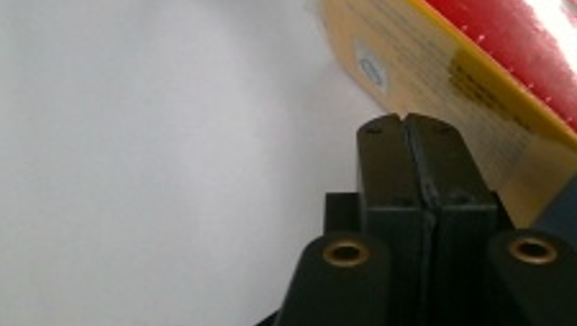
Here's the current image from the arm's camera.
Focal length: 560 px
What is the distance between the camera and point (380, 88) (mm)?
122 mm or so.
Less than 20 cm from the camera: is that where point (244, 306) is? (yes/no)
yes
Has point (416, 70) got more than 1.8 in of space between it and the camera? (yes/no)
yes
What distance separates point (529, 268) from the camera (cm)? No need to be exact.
Approximately 6 cm.
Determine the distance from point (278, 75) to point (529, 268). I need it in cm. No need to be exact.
They're about 9 cm apart.
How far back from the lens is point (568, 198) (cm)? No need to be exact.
Depth: 8 cm.
